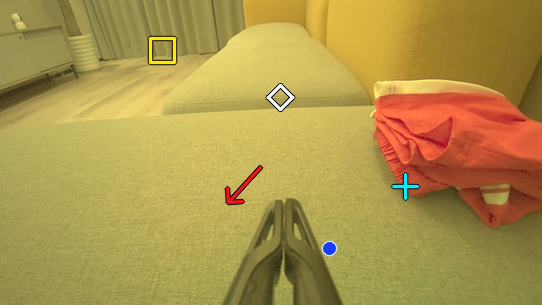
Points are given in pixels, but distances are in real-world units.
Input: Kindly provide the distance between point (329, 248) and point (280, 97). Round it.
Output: 52 cm
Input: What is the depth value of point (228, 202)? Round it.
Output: 23 cm
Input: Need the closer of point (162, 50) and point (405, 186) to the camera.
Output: point (405, 186)
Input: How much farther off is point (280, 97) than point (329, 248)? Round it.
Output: 48 cm
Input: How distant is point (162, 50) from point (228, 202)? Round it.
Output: 400 cm
